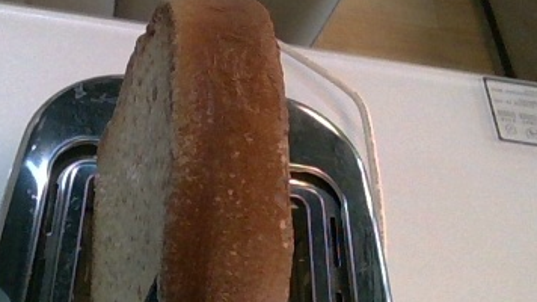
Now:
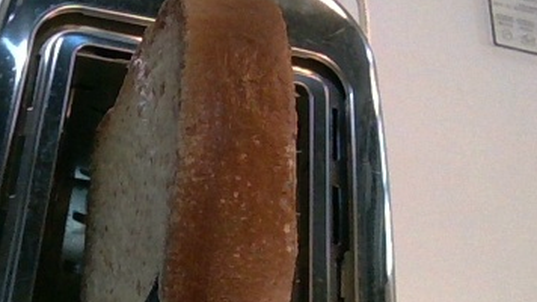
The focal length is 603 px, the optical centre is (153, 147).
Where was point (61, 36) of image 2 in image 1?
[75, 166]
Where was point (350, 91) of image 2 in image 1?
[344, 200]
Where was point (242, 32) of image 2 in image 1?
moved
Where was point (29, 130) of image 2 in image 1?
[48, 254]
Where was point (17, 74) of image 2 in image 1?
[37, 203]
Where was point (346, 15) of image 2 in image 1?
[335, 130]
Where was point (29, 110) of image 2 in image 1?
[48, 236]
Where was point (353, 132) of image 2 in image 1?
[350, 238]
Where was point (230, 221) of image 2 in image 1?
moved
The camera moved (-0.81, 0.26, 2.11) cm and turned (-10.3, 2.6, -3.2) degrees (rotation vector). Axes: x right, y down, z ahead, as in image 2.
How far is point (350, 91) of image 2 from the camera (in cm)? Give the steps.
Same point in image 1: (344, 200)
Lens distortion: small
Without the rotation = (344, 200) rotated by (10.3, -2.6, 3.2) degrees = (314, 101)
Shift in x = 314 − 350 = -36 px
Pixels from centre = 314 − 153 = 161 px
Depth = (focal length × move right − pixels from centre × move ahead) ÷ shift = (603 × (-0.81) − 161 × 2.11) ÷ (-36) = (-488.43 − 339.71) ÷ (-36) = -828.14 ÷ (-36) = 23.0 cm
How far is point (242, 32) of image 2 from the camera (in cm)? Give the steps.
Same point in image 1: it moved, so can't triangulate
Estimated depth ≈ 9.2 cm
